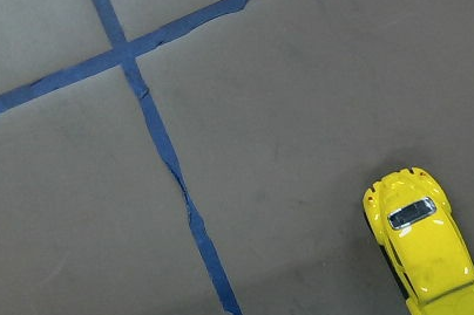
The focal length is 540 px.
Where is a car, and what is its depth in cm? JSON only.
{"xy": [446, 292], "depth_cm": 30.3}
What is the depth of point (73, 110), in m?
0.338
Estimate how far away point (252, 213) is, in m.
0.340
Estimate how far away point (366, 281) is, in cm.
34.2
